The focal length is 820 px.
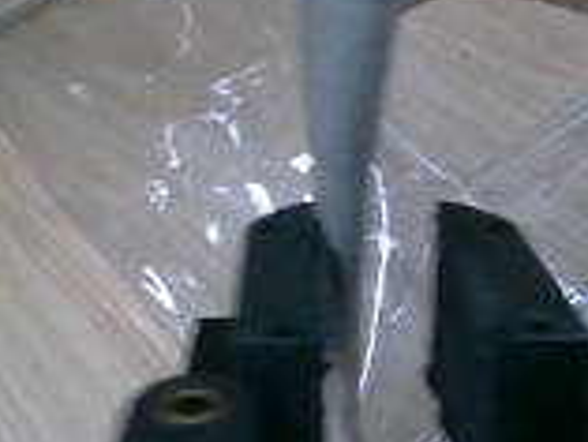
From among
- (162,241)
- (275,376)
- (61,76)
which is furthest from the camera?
(61,76)

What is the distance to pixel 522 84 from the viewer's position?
0.930 ft

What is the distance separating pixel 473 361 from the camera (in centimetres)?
8.2

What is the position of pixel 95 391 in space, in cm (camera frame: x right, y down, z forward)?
(-5.6, 4.8, 23.0)

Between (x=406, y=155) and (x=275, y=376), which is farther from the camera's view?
(x=406, y=155)

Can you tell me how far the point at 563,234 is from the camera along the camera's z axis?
24.6 centimetres

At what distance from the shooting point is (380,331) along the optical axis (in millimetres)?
233

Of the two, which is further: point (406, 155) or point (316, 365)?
point (406, 155)

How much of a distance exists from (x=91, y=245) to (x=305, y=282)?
185mm

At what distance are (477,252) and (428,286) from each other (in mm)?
150

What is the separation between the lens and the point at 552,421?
0.076m

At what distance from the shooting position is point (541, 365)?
7.5 centimetres

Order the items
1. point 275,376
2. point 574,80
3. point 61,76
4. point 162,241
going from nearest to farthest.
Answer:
point 275,376 → point 162,241 → point 574,80 → point 61,76

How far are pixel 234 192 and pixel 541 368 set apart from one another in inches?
7.74

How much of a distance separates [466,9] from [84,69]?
146 millimetres

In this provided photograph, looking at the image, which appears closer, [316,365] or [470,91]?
[316,365]

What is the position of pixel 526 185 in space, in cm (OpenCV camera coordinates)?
(7.4, -1.1, 25.8)

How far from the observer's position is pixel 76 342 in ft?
0.786

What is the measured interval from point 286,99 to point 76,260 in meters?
0.091

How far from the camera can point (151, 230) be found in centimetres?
26.0

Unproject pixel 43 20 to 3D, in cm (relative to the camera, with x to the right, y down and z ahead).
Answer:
(-10.0, -8.0, 32.6)

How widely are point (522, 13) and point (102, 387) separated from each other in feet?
0.660

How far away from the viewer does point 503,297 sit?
0.083 meters
